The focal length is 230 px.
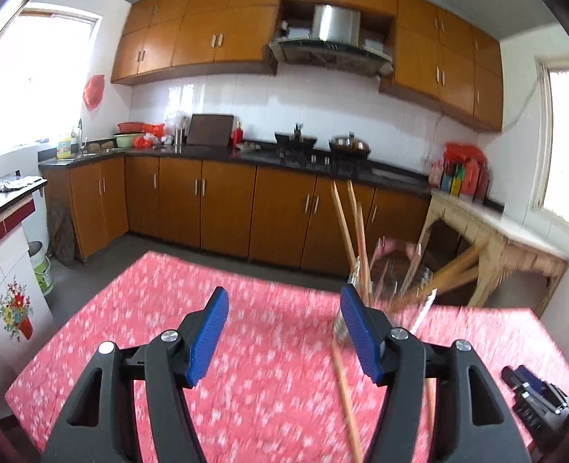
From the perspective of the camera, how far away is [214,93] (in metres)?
1.706

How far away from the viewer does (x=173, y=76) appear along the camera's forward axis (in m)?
1.572

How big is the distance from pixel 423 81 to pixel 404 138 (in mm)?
569

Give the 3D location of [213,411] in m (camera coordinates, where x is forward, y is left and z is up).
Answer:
(0.204, 0.085, -0.216)

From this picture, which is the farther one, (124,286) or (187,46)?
(187,46)

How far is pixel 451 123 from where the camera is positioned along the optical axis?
1.500 m

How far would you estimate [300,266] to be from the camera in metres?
1.580

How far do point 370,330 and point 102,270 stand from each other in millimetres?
1686

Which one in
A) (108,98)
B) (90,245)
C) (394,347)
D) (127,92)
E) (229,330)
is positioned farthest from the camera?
(127,92)

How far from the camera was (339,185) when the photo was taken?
1332 millimetres

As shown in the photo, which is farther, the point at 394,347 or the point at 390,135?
the point at 390,135

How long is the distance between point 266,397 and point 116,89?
2663 mm

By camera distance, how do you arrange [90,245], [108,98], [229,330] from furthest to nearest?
[108,98], [90,245], [229,330]

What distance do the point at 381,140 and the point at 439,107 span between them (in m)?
0.610

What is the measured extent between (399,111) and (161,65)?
2002 millimetres

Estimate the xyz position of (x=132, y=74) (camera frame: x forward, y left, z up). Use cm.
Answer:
(134.2, 134.4, 138.6)

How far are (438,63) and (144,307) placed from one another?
2054 millimetres

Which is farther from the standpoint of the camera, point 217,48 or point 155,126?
point 155,126

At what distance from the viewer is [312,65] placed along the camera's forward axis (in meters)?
1.507

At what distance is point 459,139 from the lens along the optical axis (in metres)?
1.535

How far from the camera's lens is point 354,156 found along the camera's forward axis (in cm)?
145.8

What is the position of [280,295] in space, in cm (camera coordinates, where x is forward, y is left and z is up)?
(43.9, 0.8, -12.5)

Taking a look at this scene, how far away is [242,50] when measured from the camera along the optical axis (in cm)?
123.3
